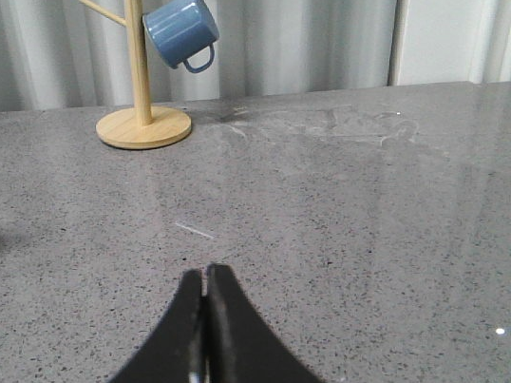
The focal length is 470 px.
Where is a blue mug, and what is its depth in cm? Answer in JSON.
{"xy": [182, 28], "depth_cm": 53.8}
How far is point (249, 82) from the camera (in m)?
0.785
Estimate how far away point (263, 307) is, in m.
0.324
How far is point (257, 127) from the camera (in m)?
0.626
